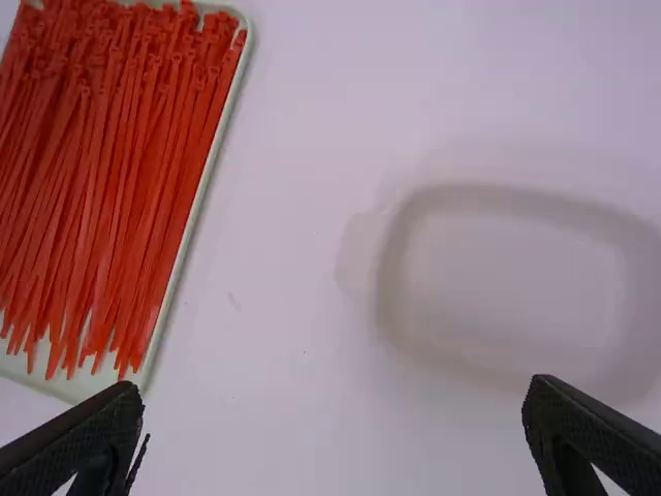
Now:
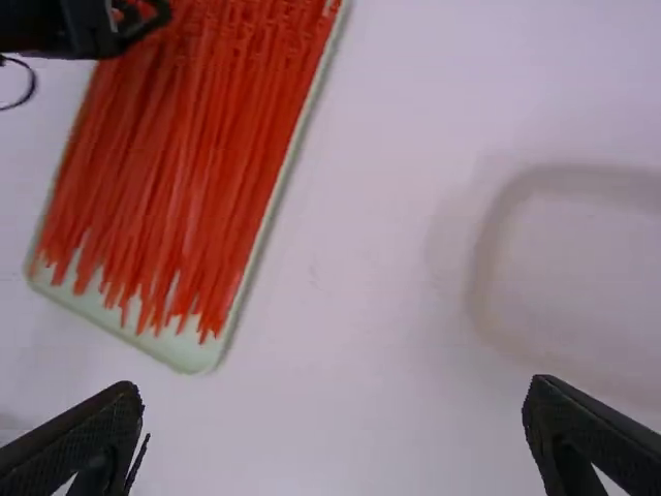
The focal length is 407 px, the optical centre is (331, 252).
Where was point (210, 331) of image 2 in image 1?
[129, 366]
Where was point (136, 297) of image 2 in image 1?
[45, 339]
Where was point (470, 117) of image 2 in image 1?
[370, 144]
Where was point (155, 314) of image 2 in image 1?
[67, 355]
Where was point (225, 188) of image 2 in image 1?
[138, 220]
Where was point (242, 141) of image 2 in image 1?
[153, 172]
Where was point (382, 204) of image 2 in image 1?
[295, 228]
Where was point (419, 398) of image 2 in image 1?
[342, 411]
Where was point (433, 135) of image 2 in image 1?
[338, 162]
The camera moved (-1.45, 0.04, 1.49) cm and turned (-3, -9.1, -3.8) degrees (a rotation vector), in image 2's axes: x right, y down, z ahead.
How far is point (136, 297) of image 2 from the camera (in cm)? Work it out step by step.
Match in image 1: (45, 339)
Lens distortion: small
Without the rotation = (45, 339) rotated by (3, 9.1, 3.8) degrees = (131, 295)
Parallax in x = 131 − 136 = -5 px, too small to triangulate
Depth ≈ 38.7 cm
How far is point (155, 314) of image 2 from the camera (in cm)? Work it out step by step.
Match in image 1: (67, 355)
Lens distortion: small
Without the rotation = (67, 355) rotated by (3, 9.1, 3.8) degrees = (148, 311)
Parallax in x = 148 − 155 = -7 px, too small to triangulate
Depth ≈ 37.5 cm
